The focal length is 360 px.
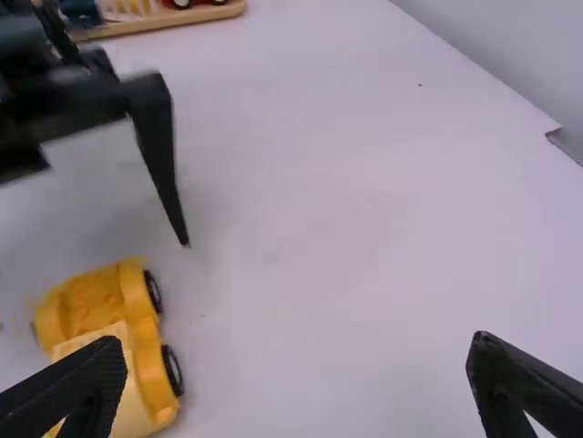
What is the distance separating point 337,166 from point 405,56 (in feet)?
0.68

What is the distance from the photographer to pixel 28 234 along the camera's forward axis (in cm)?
24.6

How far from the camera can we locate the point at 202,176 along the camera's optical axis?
285 mm

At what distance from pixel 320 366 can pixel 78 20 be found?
43.4 cm

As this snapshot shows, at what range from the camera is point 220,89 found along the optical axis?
1.163 ft

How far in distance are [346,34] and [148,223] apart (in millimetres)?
338

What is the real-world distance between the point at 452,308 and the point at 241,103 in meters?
0.26

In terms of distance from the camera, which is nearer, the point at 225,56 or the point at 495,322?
the point at 495,322

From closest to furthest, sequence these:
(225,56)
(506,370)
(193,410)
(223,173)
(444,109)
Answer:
(506,370) < (193,410) < (223,173) < (444,109) < (225,56)

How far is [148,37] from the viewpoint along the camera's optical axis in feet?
1.34

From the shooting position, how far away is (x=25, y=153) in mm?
152

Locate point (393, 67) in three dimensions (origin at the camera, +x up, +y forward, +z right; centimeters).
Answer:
(17.2, 39.3, 11.1)

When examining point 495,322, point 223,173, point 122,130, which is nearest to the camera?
point 495,322

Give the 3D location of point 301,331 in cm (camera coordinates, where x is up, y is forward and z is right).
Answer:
(-6.5, 21.4, 0.6)

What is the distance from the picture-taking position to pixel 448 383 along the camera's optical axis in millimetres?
199

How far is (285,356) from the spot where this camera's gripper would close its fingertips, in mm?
117

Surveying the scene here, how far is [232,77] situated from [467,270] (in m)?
0.29

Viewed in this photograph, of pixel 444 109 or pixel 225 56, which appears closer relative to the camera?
pixel 444 109

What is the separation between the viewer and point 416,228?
0.861ft

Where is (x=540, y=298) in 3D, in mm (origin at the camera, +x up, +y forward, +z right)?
(-50, 233, 163)

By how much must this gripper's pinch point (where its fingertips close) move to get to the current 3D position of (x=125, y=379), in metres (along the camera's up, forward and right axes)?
(-0.008, 0.001, -0.046)

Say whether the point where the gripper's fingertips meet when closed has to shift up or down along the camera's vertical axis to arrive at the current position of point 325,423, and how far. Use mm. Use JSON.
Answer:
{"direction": "down", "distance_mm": 69}

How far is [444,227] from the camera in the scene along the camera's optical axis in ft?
0.87

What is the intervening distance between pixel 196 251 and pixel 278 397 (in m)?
0.11

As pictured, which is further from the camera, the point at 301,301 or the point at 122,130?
the point at 122,130

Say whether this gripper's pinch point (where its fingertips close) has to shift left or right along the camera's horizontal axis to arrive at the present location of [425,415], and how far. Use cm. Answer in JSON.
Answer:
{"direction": "right", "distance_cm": 7.0}

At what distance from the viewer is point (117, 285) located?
7.57 inches
